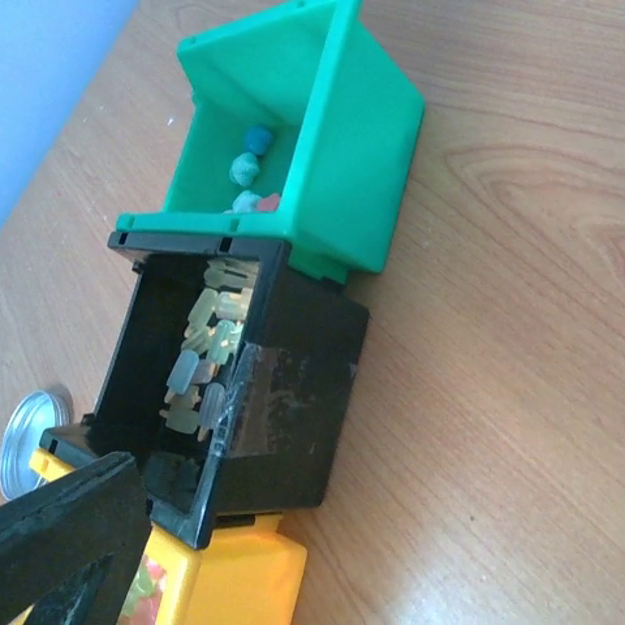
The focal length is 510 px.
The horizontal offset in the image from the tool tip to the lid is 294mm left.
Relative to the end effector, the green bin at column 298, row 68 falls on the left.
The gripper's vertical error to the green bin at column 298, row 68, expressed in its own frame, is 71mm up.
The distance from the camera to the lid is 419mm.
